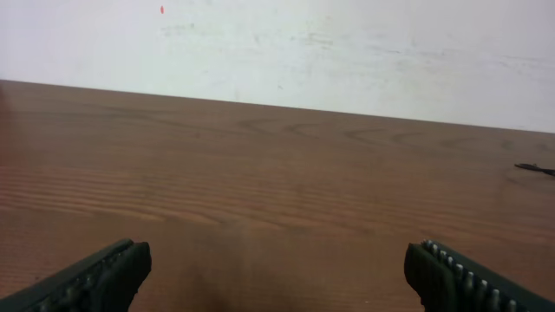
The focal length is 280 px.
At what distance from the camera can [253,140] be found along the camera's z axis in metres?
0.480

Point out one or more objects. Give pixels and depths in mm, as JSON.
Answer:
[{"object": "white wall", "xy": [277, 44], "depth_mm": 537}]

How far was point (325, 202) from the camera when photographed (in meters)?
0.368

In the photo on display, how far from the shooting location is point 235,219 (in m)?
0.326

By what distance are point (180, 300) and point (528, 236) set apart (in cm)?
41.6

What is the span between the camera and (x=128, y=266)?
89mm

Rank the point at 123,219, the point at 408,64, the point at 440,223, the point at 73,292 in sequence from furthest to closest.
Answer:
the point at 408,64
the point at 440,223
the point at 123,219
the point at 73,292

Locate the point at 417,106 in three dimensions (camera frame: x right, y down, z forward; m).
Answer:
(0.300, -0.109, 0.608)

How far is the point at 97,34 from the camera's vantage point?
1.703 ft

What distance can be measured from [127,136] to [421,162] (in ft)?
1.597

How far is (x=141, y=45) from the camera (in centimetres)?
53.1

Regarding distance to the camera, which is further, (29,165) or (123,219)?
(29,165)

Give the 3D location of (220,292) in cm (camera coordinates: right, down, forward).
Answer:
(-5.2, 12.2, 25.0)

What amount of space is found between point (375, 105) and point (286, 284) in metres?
0.458

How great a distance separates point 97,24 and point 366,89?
53.0 centimetres

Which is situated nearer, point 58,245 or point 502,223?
point 58,245

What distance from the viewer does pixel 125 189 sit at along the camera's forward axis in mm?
347

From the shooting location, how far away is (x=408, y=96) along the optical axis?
596mm
